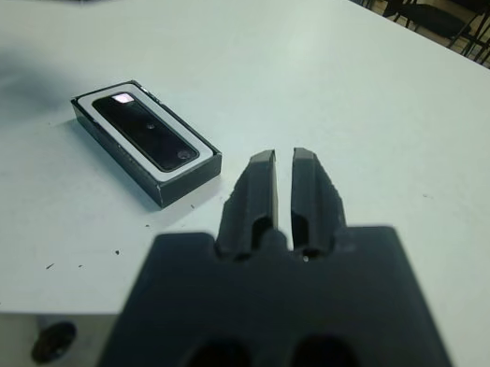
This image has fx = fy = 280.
Input: How far should the jaws open to grab the box @ [165, 186]? Answer in inches. Leave out the unit.
Output: 2.0
